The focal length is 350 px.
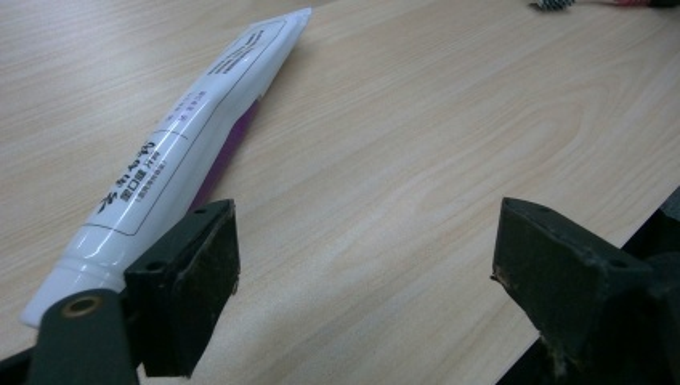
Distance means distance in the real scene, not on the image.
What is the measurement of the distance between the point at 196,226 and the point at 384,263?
8.4 cm

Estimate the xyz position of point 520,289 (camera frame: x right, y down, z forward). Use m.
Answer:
(0.045, 0.024, 0.086)

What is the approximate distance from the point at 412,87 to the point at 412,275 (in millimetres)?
116

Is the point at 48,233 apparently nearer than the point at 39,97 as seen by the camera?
Yes

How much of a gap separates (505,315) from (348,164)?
0.09 m

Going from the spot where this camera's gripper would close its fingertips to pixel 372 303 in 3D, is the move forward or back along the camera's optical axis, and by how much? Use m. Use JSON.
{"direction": "forward", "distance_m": 0.019}

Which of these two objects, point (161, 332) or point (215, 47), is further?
point (215, 47)

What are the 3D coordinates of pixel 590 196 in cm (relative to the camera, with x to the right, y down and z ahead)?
(12.1, 0.2, 16.6)

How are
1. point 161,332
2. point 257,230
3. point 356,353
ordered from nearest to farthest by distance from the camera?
1. point 161,332
2. point 356,353
3. point 257,230

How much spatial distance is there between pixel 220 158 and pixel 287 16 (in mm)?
96

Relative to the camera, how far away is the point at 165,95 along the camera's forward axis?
0.19m

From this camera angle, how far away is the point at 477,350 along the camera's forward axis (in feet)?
0.41

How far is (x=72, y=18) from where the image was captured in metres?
0.23

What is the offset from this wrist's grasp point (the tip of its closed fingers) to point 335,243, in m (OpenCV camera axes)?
(-0.011, 0.014, 0.032)

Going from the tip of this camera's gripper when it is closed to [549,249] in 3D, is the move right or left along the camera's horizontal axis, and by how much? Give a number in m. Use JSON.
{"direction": "right", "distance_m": 0.036}

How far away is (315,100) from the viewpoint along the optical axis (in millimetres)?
194

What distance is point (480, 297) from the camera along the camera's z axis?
0.14 m

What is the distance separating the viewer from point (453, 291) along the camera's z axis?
137 mm

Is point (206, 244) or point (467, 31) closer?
point (206, 244)

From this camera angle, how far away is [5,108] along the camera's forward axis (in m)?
0.18

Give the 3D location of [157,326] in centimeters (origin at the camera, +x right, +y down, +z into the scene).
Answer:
(-3.3, 2.4, 6.2)

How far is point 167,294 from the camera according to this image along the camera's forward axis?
61 mm

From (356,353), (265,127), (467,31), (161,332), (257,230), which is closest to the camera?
(161,332)

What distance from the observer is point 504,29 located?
24.5 cm

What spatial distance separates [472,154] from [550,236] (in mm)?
108

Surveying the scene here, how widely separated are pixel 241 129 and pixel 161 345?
12.3 cm

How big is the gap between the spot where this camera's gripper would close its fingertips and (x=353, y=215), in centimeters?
4.1
